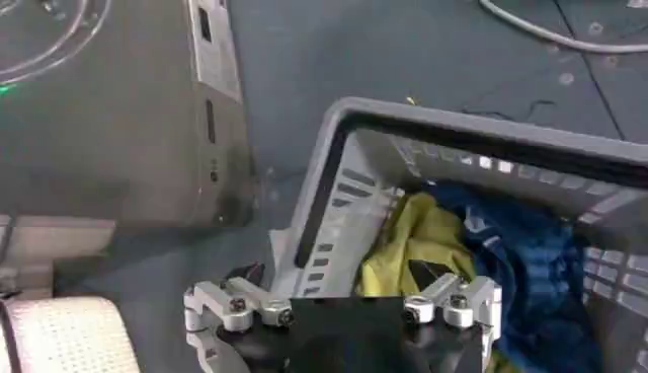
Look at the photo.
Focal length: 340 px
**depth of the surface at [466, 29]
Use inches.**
23.4 inches.

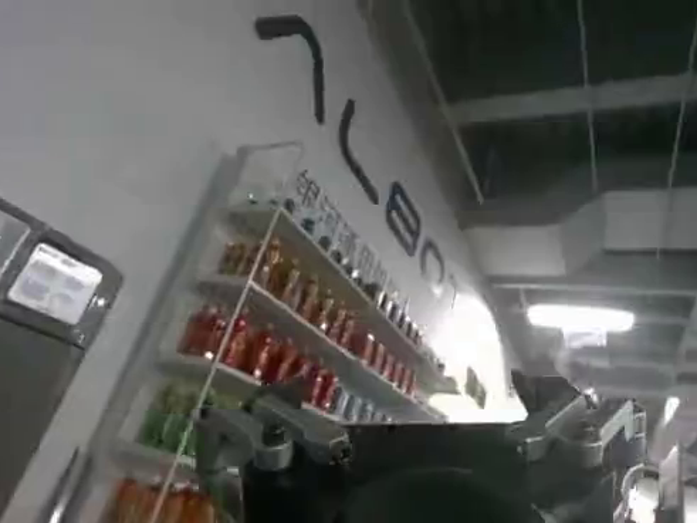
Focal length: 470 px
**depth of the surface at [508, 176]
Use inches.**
193.0 inches.

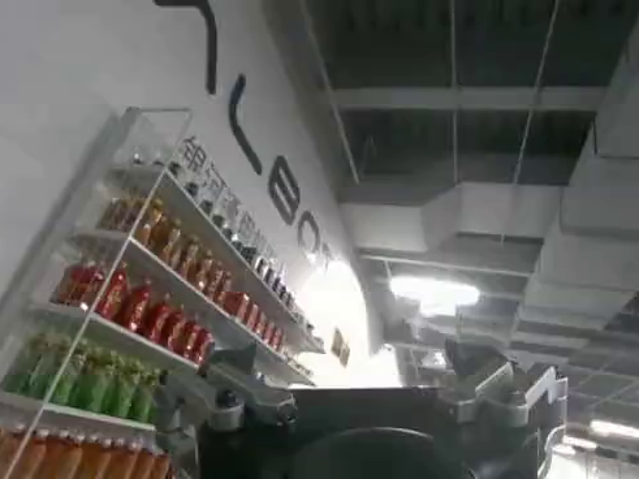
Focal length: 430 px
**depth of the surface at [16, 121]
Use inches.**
63.3 inches.

